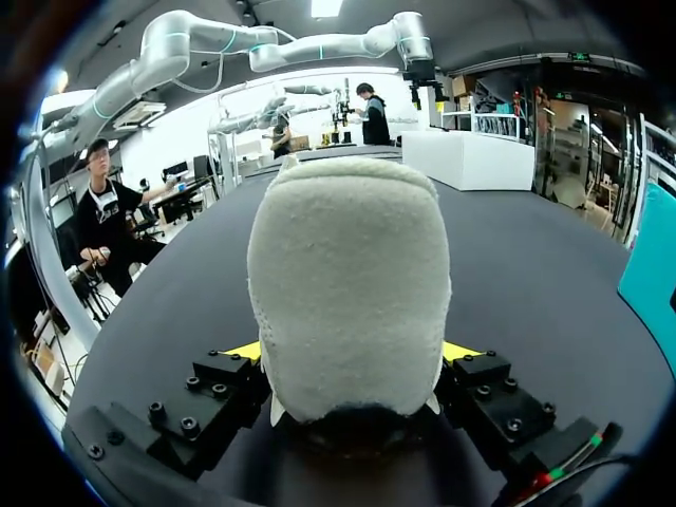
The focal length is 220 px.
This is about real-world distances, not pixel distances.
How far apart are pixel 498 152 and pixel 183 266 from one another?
0.698 metres

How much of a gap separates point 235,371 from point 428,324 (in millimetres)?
69

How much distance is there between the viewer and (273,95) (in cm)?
112.3

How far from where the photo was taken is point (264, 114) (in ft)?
4.214

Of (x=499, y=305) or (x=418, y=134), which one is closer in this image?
(x=499, y=305)

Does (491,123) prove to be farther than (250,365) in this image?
Yes

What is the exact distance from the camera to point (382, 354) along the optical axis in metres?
0.059

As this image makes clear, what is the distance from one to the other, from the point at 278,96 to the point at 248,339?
5.013 feet

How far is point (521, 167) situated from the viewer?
45.2 centimetres

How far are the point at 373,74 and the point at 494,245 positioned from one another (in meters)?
5.087

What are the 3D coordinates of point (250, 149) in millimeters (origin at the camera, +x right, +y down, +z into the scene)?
(-2095, -2274, 3806)

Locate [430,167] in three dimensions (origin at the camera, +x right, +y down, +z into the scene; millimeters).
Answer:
(226, -270, 578)

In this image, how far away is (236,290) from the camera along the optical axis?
0.209 meters

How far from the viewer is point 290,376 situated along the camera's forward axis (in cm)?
6.2

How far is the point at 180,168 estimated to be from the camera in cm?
369.7

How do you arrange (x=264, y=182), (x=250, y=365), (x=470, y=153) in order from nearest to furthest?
(x=250, y=365)
(x=470, y=153)
(x=264, y=182)

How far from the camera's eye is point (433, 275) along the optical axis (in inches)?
2.42

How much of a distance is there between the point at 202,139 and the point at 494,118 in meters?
5.744

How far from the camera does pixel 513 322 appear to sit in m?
0.141

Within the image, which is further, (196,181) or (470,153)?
(196,181)

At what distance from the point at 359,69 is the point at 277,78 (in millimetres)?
1731

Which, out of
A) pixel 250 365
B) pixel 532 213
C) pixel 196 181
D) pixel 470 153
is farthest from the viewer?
pixel 196 181

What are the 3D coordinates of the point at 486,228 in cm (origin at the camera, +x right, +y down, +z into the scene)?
(20.1, -4.7, 28.9)
